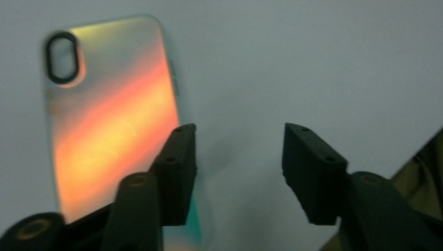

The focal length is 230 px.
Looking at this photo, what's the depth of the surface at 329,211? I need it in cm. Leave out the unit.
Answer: 7.4
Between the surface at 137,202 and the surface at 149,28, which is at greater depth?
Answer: surface at 149,28
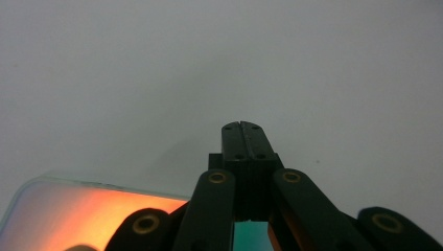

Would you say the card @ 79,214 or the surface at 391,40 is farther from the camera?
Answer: surface at 391,40
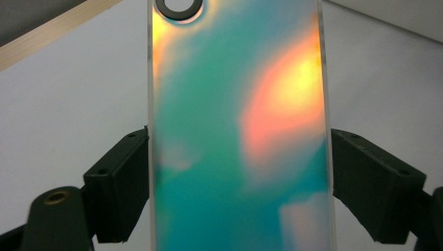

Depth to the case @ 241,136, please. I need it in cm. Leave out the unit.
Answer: 8.0
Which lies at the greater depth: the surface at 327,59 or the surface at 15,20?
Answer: surface at 15,20
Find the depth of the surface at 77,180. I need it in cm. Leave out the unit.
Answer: 19.6
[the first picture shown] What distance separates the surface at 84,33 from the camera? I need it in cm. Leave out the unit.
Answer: 13.6
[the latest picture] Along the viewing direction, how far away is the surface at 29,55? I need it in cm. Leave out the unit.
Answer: 29.1
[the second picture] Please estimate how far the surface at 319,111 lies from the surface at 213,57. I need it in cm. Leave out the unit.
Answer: 8.7
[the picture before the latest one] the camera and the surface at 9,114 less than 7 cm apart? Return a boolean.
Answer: false
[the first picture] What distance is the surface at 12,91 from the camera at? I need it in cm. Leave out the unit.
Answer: 13.4
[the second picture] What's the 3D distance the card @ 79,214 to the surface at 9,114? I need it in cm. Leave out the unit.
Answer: 8.9
